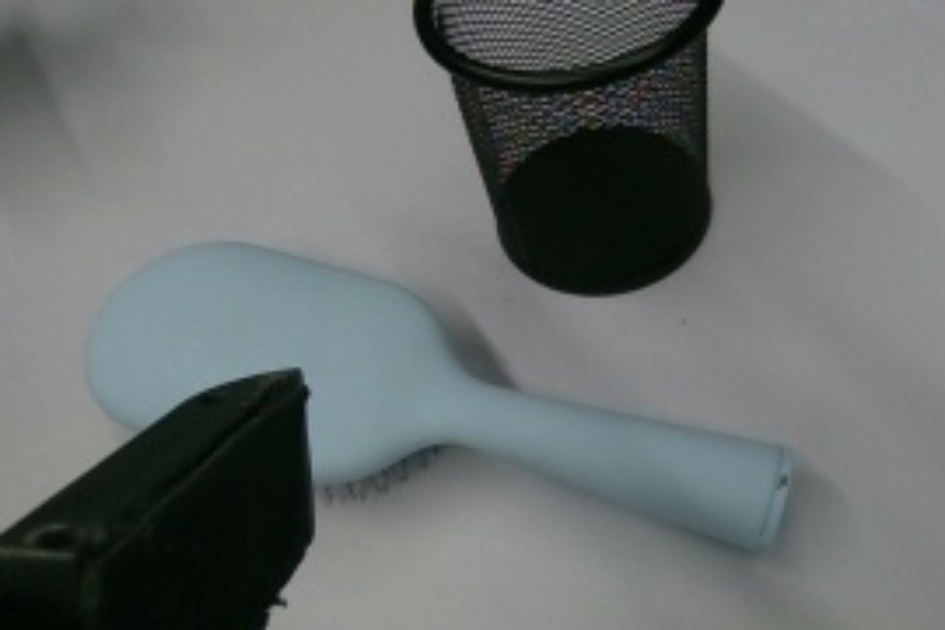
The estimated length of the handle near (701,477) is ninety-five millimetres.
The true width of the handle near (701,477) is twenty-four millimetres.
